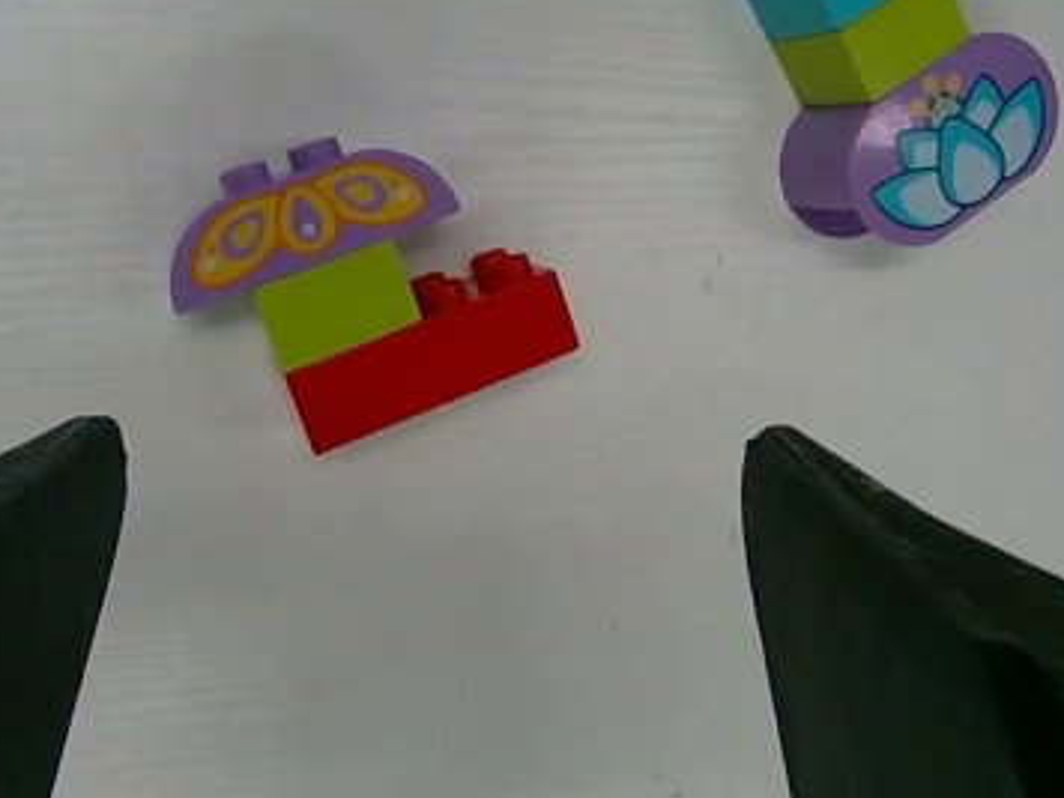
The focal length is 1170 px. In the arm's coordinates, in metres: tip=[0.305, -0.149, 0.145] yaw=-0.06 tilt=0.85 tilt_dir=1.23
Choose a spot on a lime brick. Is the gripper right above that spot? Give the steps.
Lime brick: at (354, 297)
Going straight down, the gripper lands at: (298, 361)
Error right in the image ≈ 0.011 m
Error up in the image ≈ 0.013 m
Image right, in the arm's axes = (cos(yaw), sin(yaw)) = (cos(-0.06), sin(-0.06)) = (0.998, -0.060)
Image up, in the arm's axes = (-sin(yaw), cos(yaw)) = (0.060, 0.998)
Move = error right × image right + error up × image up = 0.011 × (0.998, -0.060) + 0.013 × (0.060, 0.998) = (0.012, 0.012) m
Goal = tip + move = (0.305, -0.149) + (0.012, 0.012) = (0.317, -0.137) m
Length of the move = √(0.012² + 0.012²) = 0.017 m
Lined up (within 0.02 m)? 0.017 < 0.02, so yes
